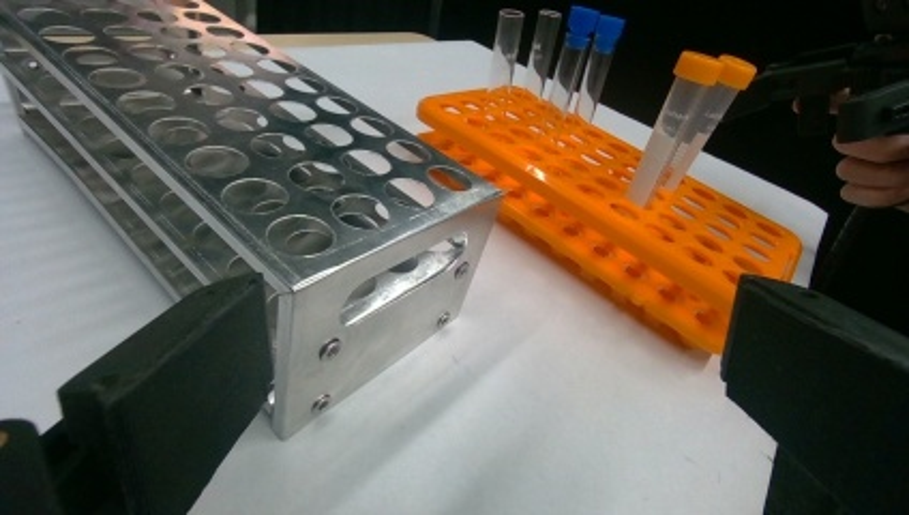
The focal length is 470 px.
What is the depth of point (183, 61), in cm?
20.6
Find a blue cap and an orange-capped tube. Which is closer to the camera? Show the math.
Blue cap: pixel (582, 31), depth ~ 26.1 cm
Orange-capped tube: pixel (699, 69), depth ~ 22.4 cm
Compare the depths: 22.4 < 26.1
Closer: orange-capped tube
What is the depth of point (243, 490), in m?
0.15
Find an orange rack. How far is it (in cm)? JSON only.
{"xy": [663, 254], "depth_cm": 23.8}
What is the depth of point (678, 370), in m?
0.24
